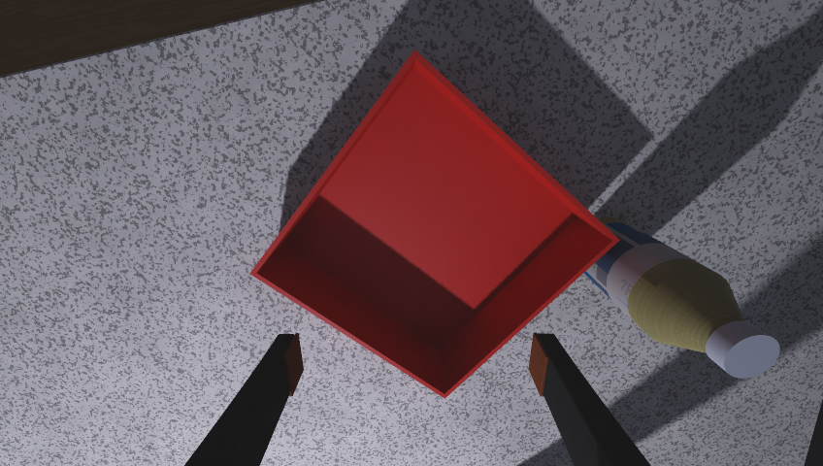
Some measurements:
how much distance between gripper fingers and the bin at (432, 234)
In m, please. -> About 0.205 meters.
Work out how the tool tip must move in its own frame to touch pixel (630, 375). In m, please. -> Right 0.251 meters, then down 0.203 meters, then forward 0.211 meters.
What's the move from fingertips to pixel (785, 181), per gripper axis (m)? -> Right 0.346 meters, then up 0.024 meters, then forward 0.211 meters.
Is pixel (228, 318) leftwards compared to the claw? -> Yes.
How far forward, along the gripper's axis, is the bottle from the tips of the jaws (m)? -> About 0.083 meters.
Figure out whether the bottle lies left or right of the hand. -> Right.
